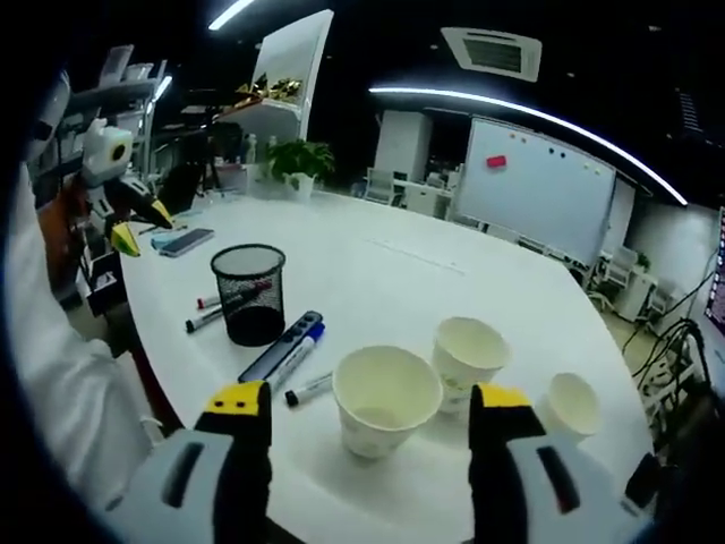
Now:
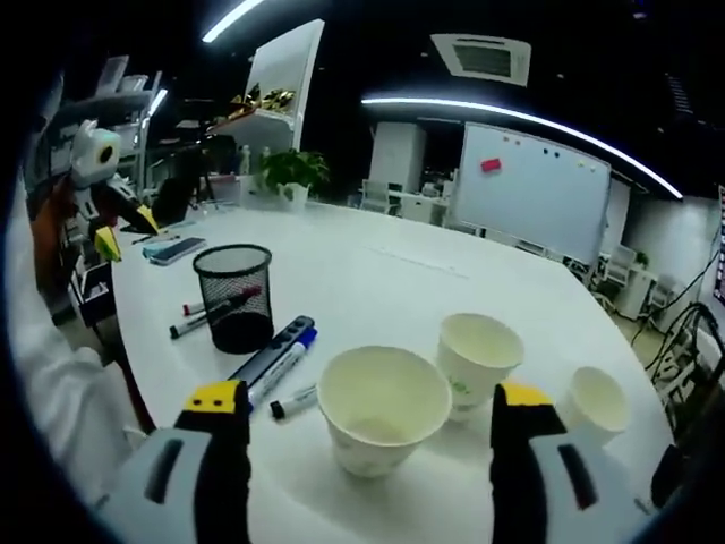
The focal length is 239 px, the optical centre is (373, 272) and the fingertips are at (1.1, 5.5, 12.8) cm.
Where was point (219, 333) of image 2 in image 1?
[233, 326]
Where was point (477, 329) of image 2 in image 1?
[469, 333]
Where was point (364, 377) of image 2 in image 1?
[370, 372]
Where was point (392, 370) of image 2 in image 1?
[394, 367]
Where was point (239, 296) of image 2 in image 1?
[250, 290]
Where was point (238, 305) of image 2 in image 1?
[250, 299]
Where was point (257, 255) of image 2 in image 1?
[271, 256]
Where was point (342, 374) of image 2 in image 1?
[352, 370]
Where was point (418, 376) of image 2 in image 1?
[415, 373]
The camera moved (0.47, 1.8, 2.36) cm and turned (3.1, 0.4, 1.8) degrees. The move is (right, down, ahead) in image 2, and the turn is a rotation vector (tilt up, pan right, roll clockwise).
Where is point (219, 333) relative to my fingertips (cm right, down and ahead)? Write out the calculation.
Same point in image 1: (233, 326)
Lens distortion: too large to triangulate
Estimated depth ≈ 21.2 cm
Right of the camera ≈ -16.6 cm
Down from the camera ≈ 6.6 cm
From the fingertips = (right, down, depth) − fingertips = (-16.6, 6.6, 21.2) − (1.1, 5.5, 12.8) = (-17.7, 1.1, 8.4) cm
Would the fingertips close on that exact spot? no
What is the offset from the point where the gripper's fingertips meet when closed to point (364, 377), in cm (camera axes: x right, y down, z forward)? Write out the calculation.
Same point in image 1: (370, 372)
Lens distortion: small
With the camera's turn undone = (370, 372) rotated by (-3.1, -0.4, -1.8) degrees = (372, 388)
Disparity in y = 388 − 377 = 11 px
Pixels from centre = 388 − 272 = 116 px
Depth = (focal length × move down − pixels from centre × move ahead) / disparity = (239 × 1.8 − 116 × 2.36) / 11 = (430.2 − 273.76) / 11 = 156.44 / 11 = 14.2 cm
Right of the camera ≈ -0.6 cm
Down from the camera ≈ 6.7 cm
From the fingertips = (right, down, depth) − fingertips = (-0.6, 6.7, 14.2) − (1.1, 5.5, 12.8) = (-1.7, 1.2, 1.4) cm
Would the fingertips close on that exact spot? maybe
